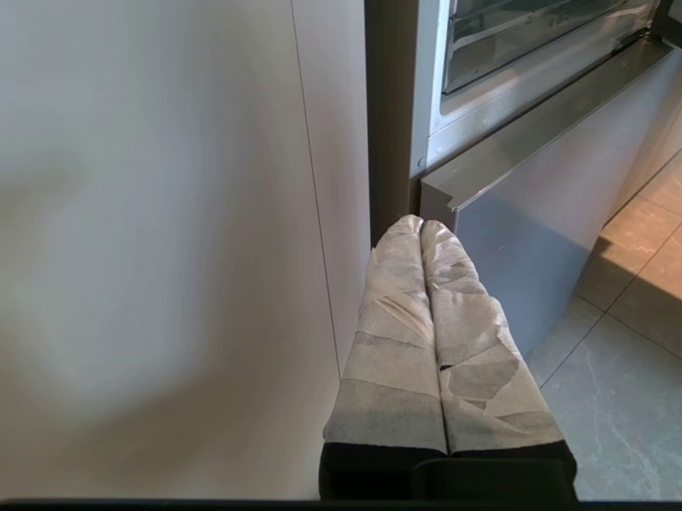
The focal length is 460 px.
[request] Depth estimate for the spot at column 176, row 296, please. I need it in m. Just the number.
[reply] 0.36
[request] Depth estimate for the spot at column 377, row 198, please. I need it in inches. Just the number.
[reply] 20
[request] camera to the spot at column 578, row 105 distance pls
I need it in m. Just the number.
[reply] 0.57
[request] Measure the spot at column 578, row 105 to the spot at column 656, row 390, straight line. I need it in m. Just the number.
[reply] 0.89
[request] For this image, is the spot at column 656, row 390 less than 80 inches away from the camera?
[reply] Yes.
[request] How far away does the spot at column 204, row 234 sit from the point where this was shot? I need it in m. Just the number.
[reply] 0.35
